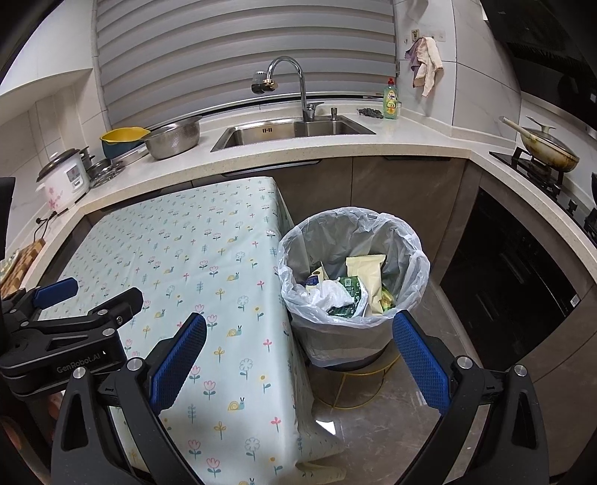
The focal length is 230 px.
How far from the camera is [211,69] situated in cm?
82.7

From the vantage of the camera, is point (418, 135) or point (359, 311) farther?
point (418, 135)

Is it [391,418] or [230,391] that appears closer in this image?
[230,391]

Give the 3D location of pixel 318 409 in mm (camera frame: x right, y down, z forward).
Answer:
(73, 645, 780)

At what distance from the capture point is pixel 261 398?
21.3 centimetres

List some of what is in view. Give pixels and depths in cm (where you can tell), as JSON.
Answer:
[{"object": "pan", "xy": [545, 147]}, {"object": "cream pouch", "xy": [366, 269], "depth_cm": 45.0}]

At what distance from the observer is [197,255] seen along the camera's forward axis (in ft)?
1.308

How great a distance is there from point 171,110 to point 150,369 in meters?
1.323

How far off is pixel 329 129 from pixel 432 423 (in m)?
1.400

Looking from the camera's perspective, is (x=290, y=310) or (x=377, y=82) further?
(x=377, y=82)

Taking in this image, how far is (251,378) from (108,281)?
0.388 m

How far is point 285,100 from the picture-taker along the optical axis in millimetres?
1022

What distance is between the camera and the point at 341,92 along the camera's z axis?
1016mm

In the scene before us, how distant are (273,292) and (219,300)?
80mm

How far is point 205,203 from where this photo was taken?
550 millimetres

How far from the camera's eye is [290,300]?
1.043 ft

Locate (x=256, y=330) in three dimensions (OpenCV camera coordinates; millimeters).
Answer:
(-56, 101, 279)

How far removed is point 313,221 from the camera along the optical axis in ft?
1.460
